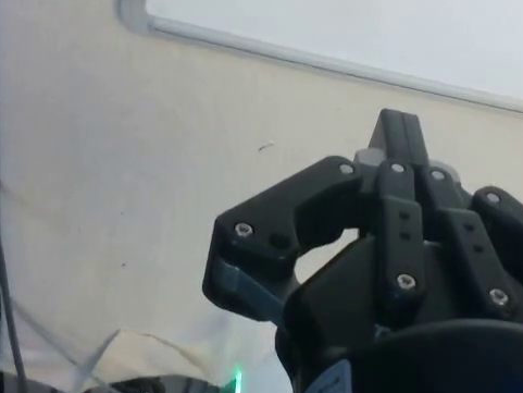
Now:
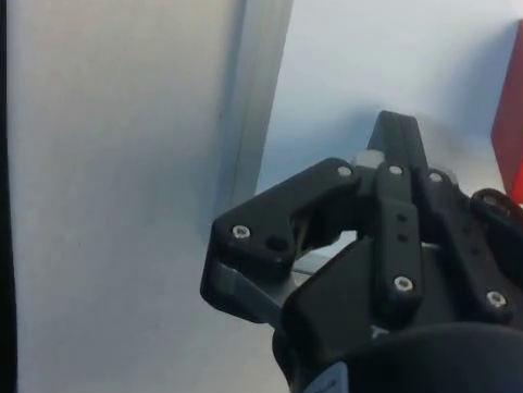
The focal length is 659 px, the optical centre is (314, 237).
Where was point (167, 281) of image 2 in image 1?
[98, 49]
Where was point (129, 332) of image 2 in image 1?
[74, 91]
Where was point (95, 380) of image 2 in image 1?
[52, 131]
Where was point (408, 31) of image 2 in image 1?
out of view
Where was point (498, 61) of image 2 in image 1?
out of view
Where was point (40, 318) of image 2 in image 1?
[13, 81]
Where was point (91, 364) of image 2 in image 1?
[49, 117]
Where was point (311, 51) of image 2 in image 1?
out of view
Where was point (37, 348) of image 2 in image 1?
[11, 106]
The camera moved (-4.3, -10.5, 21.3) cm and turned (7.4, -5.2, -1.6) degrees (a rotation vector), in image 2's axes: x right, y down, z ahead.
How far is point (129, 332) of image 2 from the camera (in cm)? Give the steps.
Match in image 1: (74, 91)
Lens distortion: small
Without the rotation = (74, 91) rotated by (-7.4, 5.2, 1.6) degrees = (147, 176)
Parallax in y = 176 - 332 = -156 px
Pixels from centre = 176 - 237 = -61 px
Depth = (focal length * move down - pixels from centre * move ahead) / parallax = (659 * (-10.5) - (-61) * 21.3) / (-156) = (-6919.5 - (-1299.3)) / (-156) = -5620.2 / (-156) = 36.0 cm
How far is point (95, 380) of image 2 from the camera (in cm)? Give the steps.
Match in image 1: (52, 131)
Lens distortion: small
Without the rotation = (52, 131) rotated by (-7.4, 5.2, 1.6) degrees = (124, 213)
Parallax in y = 213 - 380 = -167 px
Pixels from centre = 213 - 237 = -24 px
Depth = (focal length * move down - pixels from centre * move ahead) / parallax = (659 * (-10.5) - (-24) * 21.3) / (-167) = (-6919.5 - (-511.2)) / (-167) = -6408.3 / (-167) = 38.4 cm
